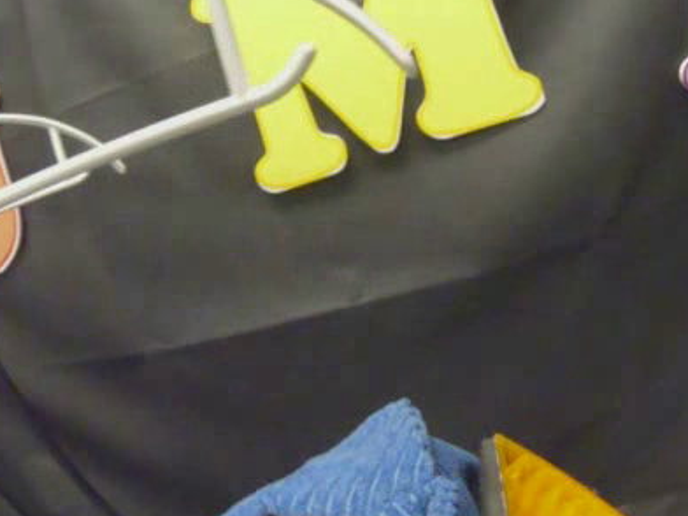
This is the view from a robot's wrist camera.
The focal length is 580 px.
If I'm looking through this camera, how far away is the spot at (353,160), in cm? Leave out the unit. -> 60.8
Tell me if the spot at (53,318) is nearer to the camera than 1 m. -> Yes
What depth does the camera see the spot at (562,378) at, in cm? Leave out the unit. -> 70.0
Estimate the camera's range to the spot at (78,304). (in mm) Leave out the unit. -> 707
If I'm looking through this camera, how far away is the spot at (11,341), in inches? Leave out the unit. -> 28.9
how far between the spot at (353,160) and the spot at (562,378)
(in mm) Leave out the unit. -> 425
